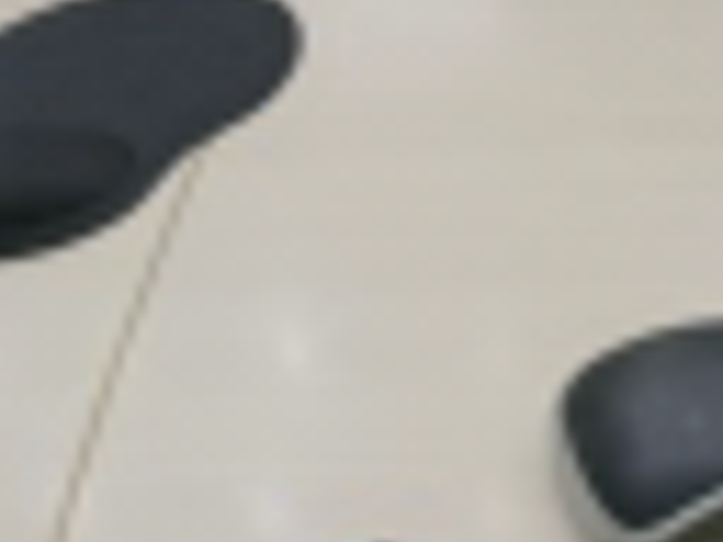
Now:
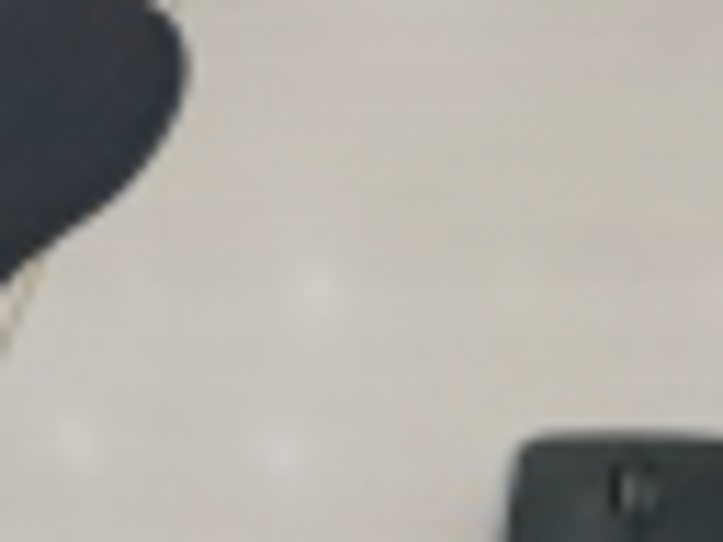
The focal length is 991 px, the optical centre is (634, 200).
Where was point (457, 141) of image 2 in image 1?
[520, 72]
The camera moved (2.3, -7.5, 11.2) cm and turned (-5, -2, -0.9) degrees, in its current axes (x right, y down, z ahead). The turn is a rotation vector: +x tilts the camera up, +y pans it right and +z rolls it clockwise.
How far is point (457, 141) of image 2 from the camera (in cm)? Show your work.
Match in image 1: (520, 72)
Lens distortion: small
Without the rotation = (520, 72) rotated by (5, 2, 0.9) degrees = (556, -18)
Disparity in y = -18 − 141 = -159 px
Pixels from centre = -18 − 200 = -218 px
Depth = (focal length × move down − pixels from centre × move ahead) ÷ disparity = (991 × (-7.5) − (-218) × 11.2) ÷ (-159) = (-7432.5 − (-2441.6)) ÷ (-159) = -4990.9 ÷ (-159) = 31.4 cm
